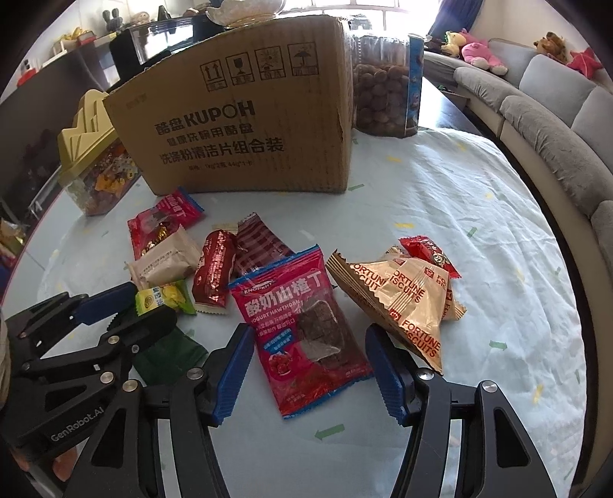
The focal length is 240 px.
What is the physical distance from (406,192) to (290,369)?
0.573ft

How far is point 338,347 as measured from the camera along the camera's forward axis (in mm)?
114

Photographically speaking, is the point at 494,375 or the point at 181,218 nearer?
the point at 494,375

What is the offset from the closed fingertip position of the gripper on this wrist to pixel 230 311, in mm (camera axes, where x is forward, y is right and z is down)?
(19, -54, -5)

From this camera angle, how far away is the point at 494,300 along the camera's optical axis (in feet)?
0.42

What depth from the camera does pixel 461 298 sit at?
0.13 meters

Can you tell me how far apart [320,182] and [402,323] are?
0.14m

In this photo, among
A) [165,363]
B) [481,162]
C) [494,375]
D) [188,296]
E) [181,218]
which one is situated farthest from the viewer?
[481,162]

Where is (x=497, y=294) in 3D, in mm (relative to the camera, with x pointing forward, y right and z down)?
(129, 135, 22)

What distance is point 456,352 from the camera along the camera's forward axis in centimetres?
11.5

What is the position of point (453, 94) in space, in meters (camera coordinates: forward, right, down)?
(0.964, 0.883, -1.037)

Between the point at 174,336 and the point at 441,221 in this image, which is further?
the point at 441,221

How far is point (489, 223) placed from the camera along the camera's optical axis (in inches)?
6.51

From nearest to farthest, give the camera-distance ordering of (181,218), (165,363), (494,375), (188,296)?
(494,375) < (165,363) < (188,296) < (181,218)

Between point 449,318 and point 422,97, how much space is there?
1.627 ft

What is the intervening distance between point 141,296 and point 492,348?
23.9 cm

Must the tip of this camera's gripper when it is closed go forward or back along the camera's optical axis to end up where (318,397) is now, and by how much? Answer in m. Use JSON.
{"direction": "back", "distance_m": 0.023}

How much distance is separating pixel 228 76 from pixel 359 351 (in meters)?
0.19

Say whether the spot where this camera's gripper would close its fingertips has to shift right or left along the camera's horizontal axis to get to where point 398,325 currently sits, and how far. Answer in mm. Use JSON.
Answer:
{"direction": "right", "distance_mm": 34}

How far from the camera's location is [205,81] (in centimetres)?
11.9

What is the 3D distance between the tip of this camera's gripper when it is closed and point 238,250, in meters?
0.08

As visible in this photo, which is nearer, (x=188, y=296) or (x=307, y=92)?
(x=307, y=92)

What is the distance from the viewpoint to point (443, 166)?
21.5 cm

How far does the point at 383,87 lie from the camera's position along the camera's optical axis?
0.21 meters

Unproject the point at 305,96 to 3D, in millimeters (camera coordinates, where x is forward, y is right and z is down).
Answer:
(126, -3, -109)

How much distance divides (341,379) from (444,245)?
0.12 meters

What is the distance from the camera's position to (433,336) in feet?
0.29
